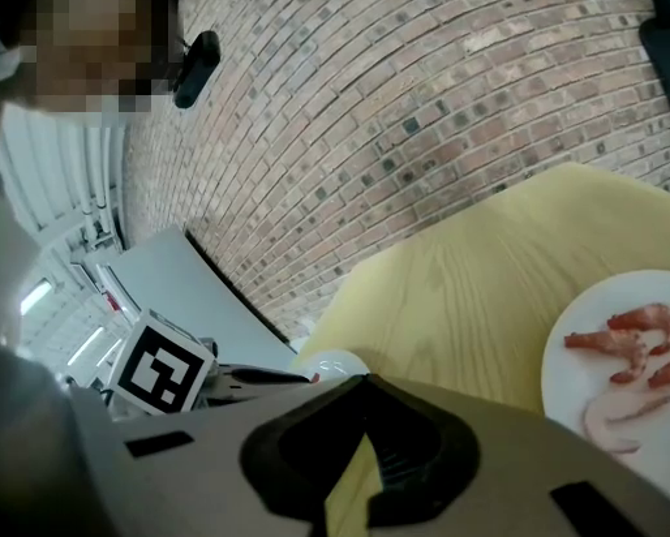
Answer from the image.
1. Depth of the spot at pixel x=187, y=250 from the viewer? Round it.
118 centimeters
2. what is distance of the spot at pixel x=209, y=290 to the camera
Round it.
119 centimeters
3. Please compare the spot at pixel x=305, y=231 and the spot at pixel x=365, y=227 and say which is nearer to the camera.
the spot at pixel x=365, y=227
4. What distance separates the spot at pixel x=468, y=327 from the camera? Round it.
16 centimeters
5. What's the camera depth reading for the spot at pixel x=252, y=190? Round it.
84 centimeters
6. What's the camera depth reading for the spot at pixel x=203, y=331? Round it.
106 centimeters
